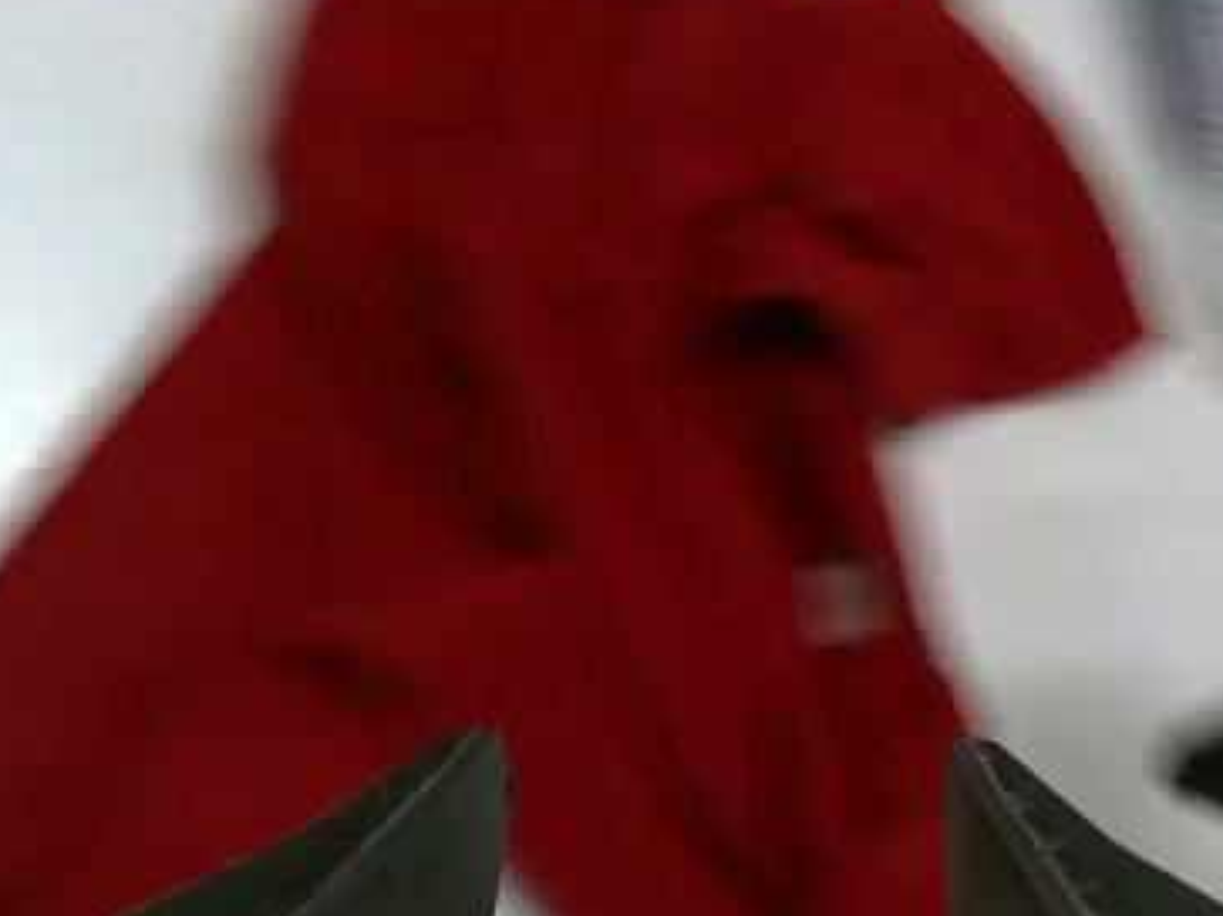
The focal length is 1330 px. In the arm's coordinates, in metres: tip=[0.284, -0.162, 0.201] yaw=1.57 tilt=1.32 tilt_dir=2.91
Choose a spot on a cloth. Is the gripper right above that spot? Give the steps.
Cloth: at (651, 217)
Where the gripper would land: (157, 912)
Error right in the picture: about 0.109 m
Error up in the picture: about 0.222 m
Picture right, in the arm's axes = (cos(yaw), sin(yaw)) = (cos(1.57), sin(1.57)) = (0.001, 1.000)
Picture up, in the arm's axes = (-sin(yaw), cos(yaw)) = (-1.000, 0.001)
Move = error right * picture right + error up * picture up = 0.109 * (0.001, 1.000) + 0.222 * (-1.000, 0.001) = (-0.222, 0.109) m
Goal = tip + move = (0.284, -0.162) + (-0.222, 0.109) = (0.062, -0.053) m
Distance to move = sqrt((-0.222)^2 + 0.109^2) = 0.247 m
Lined up (within 0.02 m)? 0.247 >= 0.02, so no
